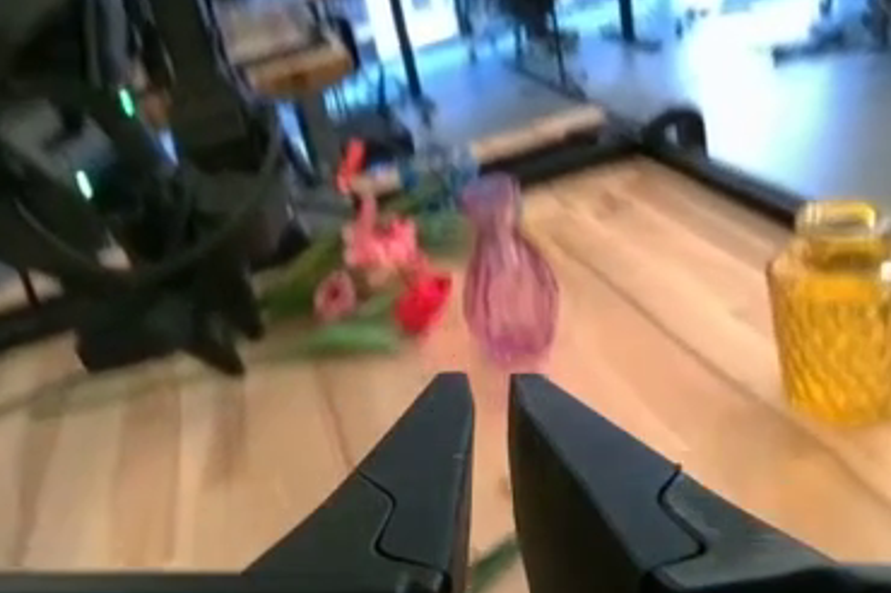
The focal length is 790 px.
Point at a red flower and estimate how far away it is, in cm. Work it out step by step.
Pixel: (420, 302)
Opposite edges: (405, 332), (434, 274)
Apparent size = √((434 − 405)² + (332 − 274)²) = 65 px
Real size ≈ 4.9 cm
Distance = focal length × real size / apparent size = 790 × 4.9 / 65 = 59.6 cm
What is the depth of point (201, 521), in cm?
42.6
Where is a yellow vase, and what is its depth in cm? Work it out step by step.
Pixel: (848, 276)
Opposite edges: (850, 201), (850, 425)
Apparent size = 425 − 201 = 224 px
Real size ≈ 10.9 cm
Distance = focal length × real size / apparent size = 790 × 10.9 / 224 = 38.4 cm
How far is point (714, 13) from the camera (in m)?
4.675
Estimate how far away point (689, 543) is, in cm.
6.2
